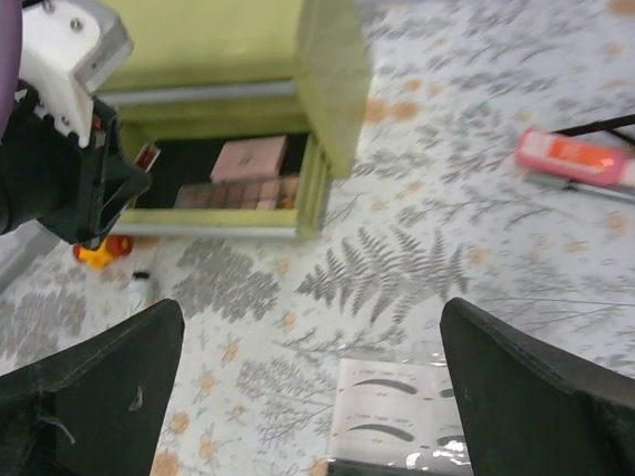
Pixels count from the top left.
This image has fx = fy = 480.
Tell me the distance from the camera to the surface at (378, 291). Answer in centimetres. Just the number.

43.7

What is the distance between the camera and the surface at (213, 25)? Answer in centimetres. Just the number.

38.9

Which is the more faraway one, the surface at (593, 391) or the surface at (199, 141)?

surface at (199, 141)

80cm — is the surface at (243, 369) closer than that to the camera?

yes

i need the depth for the surface at (334, 467)
Answer in centimetres. Just the number.

36.6

Checking: how far is the surface at (378, 291) from the surface at (334, 467)? Answer in centimetres. Just the number.

15.3

how far away is the surface at (392, 287) from the camera in this shot
Answer in centimetres. Just the number.

43.4

